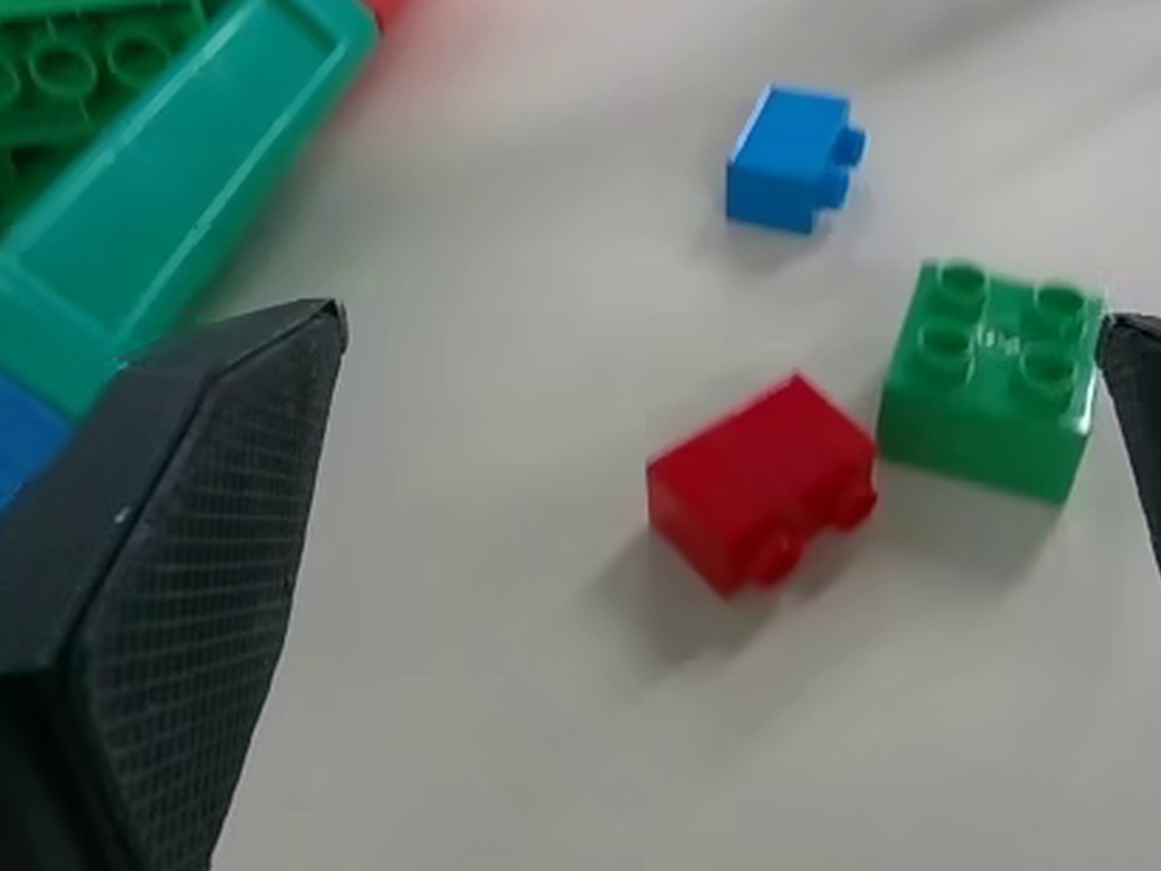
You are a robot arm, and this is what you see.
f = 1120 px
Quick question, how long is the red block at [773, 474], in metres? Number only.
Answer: 0.034
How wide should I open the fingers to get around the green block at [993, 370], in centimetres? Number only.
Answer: 3.1
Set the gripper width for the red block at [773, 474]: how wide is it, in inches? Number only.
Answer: 0.9
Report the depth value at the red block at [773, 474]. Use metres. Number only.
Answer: 0.172
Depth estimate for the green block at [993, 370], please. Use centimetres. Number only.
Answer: 18.2
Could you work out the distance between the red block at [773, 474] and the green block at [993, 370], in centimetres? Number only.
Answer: 4.1
